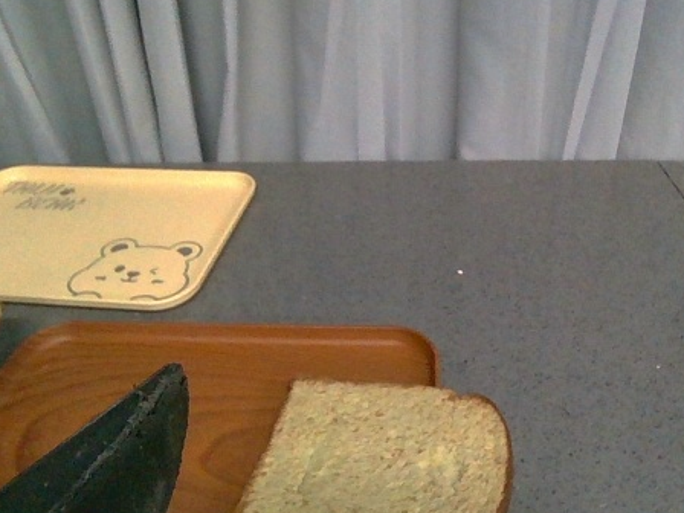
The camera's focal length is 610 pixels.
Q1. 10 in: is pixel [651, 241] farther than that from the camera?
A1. Yes

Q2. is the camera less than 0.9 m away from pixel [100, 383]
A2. Yes

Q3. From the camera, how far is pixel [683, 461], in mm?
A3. 351 mm

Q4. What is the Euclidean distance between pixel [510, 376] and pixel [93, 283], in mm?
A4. 354 mm

